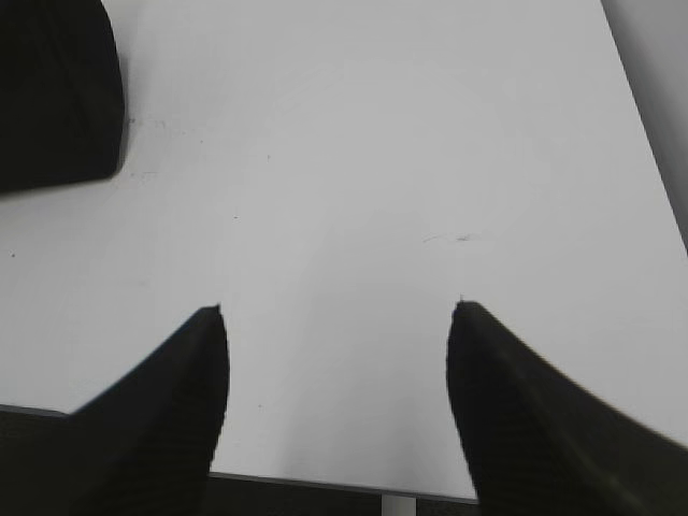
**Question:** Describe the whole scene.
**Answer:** A plain, pale tabletop with a few small dark marks and specks fills most of the view. Two dark gripper fingers reach in from the bottom corners, and part of a black object sits at the upper left. The space between the fingers is empty.

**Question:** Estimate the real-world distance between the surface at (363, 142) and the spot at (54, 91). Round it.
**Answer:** 22 centimeters.

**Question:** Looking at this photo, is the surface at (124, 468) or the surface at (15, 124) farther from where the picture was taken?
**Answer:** The surface at (15, 124).

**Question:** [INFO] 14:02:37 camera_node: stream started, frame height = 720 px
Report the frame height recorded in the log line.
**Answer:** The log line records a frame height of 720 px.

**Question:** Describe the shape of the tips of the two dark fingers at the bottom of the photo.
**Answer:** Narrow and rounded

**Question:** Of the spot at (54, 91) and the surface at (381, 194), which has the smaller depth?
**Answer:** The spot at (54, 91).

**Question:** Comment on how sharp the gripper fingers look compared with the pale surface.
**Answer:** The dark gripper fingers look blurry, while the pale surface behind them is in sharper focus.

